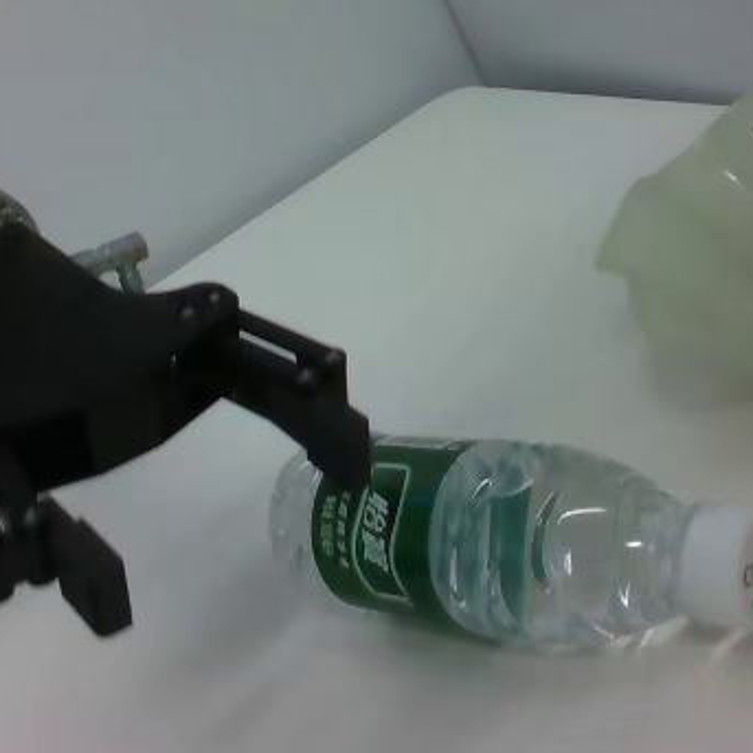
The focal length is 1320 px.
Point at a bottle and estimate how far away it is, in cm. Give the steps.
Position in the image: (541, 543)
Opposite edges: (524, 647), (538, 443)
Apparent span = √((538 - 524)² + (647 - 443)²) = 204 px
Physical span ≈ 6.0 cm
Depth = focal length × physical span / apparent span = 1320 × 6.0 / 204 = 38.8 cm
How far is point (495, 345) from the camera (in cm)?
60.3
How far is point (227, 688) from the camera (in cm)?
47.6
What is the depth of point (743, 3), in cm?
65.1
